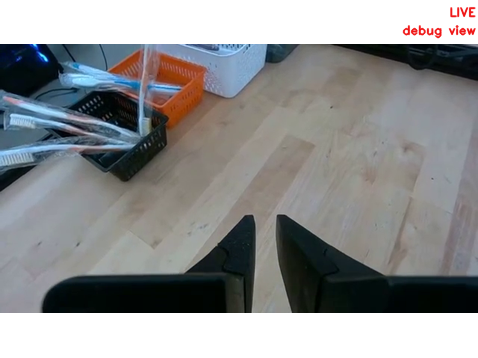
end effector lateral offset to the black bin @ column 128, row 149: left: 16.8 cm
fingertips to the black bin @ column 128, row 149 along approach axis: 23.4 cm
